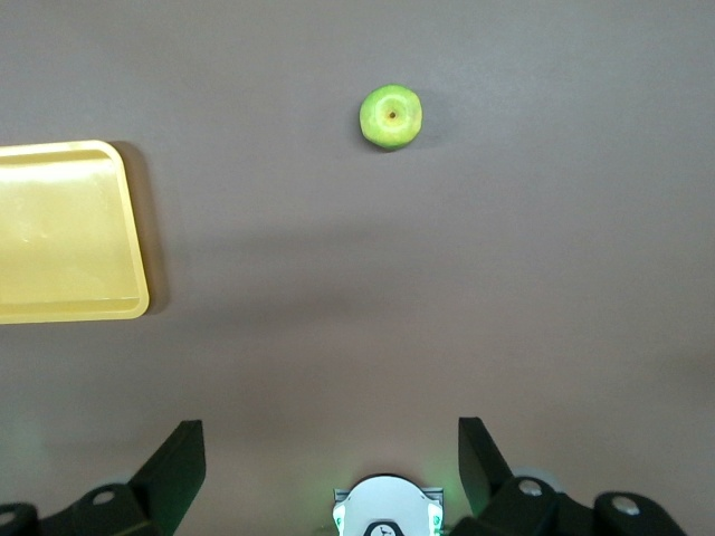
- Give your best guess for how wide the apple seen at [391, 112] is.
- Somewhere near 7.5 cm.
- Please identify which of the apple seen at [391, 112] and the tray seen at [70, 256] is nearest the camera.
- The apple.
